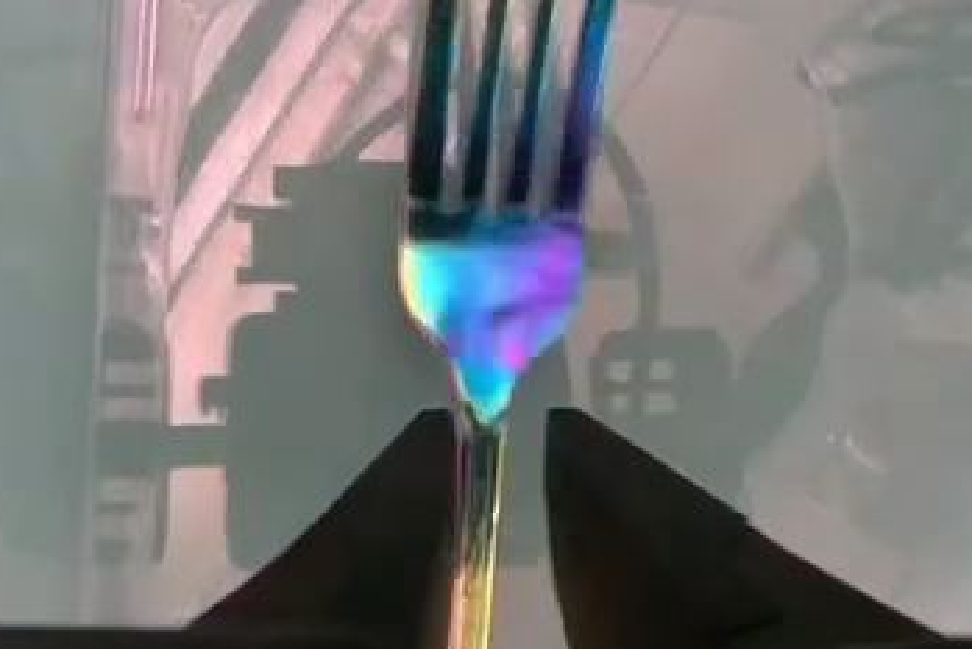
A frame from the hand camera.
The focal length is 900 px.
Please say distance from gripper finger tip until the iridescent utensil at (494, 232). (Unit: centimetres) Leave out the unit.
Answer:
2.7
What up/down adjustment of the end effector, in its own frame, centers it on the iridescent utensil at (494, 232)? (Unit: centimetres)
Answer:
up 2.2
